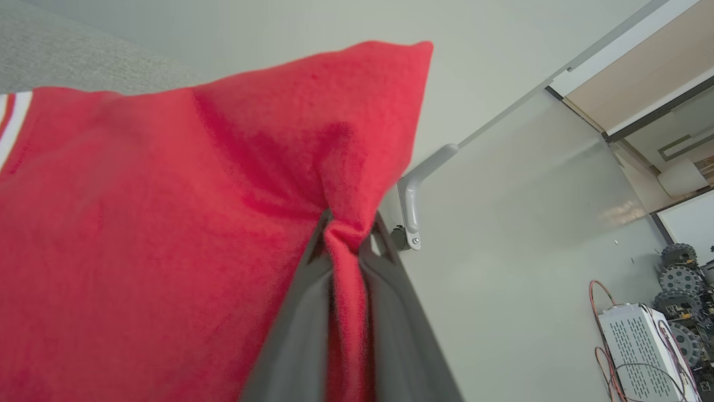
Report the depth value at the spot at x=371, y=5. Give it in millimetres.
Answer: 462 mm
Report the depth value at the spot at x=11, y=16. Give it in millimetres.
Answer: 187 mm
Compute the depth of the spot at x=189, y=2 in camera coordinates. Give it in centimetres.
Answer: 43.0 cm
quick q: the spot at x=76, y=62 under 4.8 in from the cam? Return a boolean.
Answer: False
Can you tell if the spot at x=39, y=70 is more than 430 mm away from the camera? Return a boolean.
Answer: False
